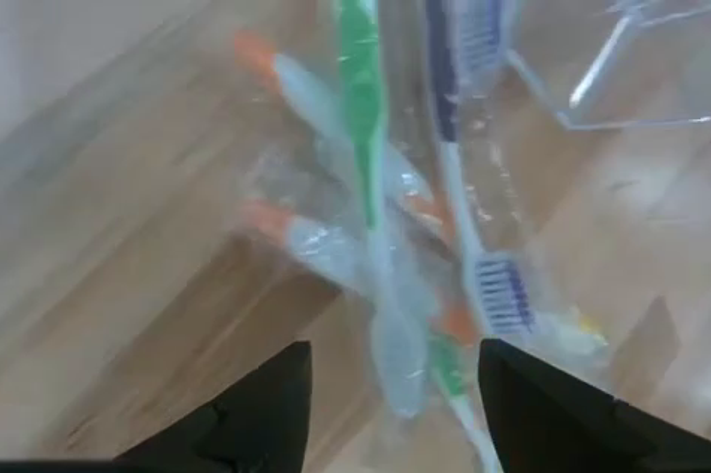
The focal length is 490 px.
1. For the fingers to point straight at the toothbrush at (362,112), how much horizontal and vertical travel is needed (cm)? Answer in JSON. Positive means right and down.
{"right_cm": -0.9, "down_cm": -5.2}
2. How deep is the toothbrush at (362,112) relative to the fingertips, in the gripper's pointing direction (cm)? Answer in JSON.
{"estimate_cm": 3.2}
